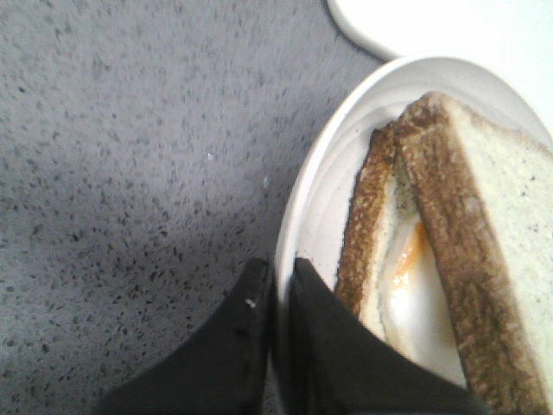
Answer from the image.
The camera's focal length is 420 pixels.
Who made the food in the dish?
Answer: Can't tell from the photo.
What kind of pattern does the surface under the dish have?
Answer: Small light speckles on dark grey.
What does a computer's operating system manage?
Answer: Its hardware and running programs.
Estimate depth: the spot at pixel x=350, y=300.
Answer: 152 millimetres or so.
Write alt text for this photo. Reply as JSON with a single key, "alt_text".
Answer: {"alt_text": "A sandwich with brown crusts in a white dish on a dark speckled surface, seen from above with dark gripper tips at the bottom edge."}
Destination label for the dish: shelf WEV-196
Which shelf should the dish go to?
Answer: WEV-196
